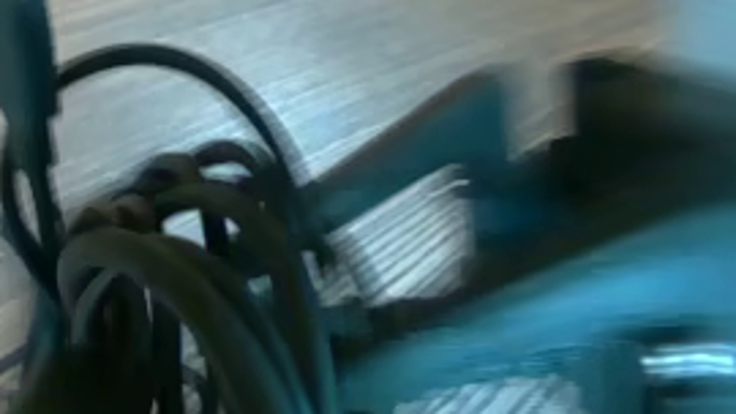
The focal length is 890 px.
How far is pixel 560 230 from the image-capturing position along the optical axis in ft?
0.383

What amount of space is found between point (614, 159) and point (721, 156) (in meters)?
0.028

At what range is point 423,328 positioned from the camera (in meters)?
0.115

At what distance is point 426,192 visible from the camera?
0.408 meters

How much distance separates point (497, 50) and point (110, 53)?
22.0 cm

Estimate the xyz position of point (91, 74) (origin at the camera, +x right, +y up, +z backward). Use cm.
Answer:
(-9.7, 4.6, -30.3)

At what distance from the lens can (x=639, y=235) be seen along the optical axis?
110 mm

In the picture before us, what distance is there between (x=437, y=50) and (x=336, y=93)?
73 mm

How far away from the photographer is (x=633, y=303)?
0.111m

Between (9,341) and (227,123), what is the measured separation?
0.115m

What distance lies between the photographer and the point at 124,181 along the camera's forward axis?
0.998 feet

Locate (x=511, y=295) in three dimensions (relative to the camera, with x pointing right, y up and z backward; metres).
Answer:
(0.018, -0.011, -0.113)

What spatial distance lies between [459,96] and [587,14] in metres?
0.375

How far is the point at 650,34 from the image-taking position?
22.43 inches

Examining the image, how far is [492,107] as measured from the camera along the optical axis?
178 millimetres

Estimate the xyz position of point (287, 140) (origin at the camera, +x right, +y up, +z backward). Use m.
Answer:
(-0.033, 0.028, -0.358)

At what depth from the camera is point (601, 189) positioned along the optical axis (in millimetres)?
150

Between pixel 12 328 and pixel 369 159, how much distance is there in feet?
0.508
